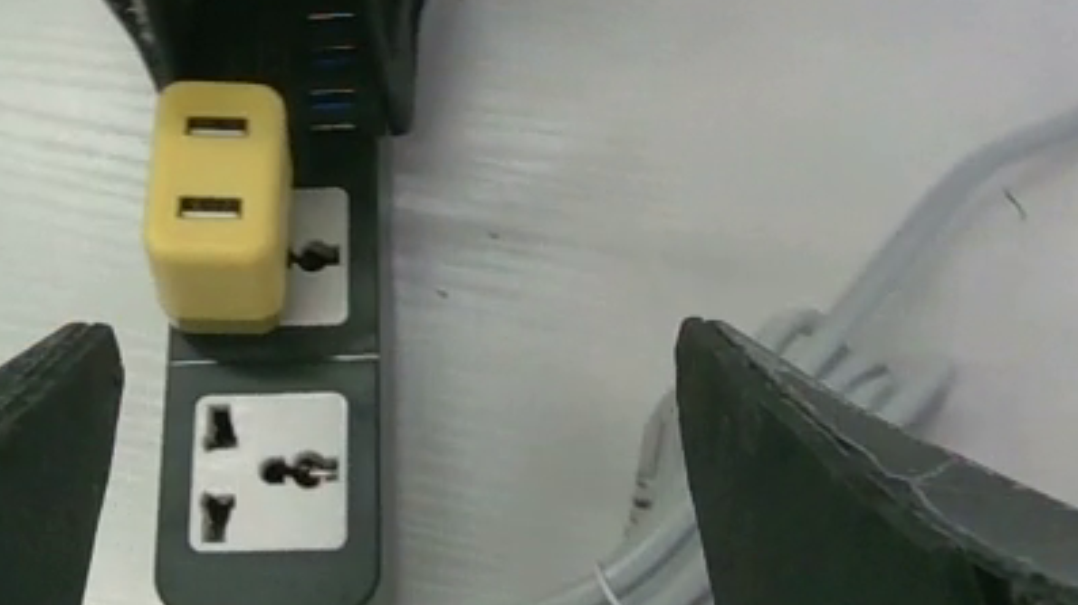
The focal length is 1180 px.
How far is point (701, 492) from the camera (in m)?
0.138
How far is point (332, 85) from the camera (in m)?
0.290
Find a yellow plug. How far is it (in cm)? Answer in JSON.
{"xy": [221, 123], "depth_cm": 23.8}
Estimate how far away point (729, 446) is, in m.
0.125
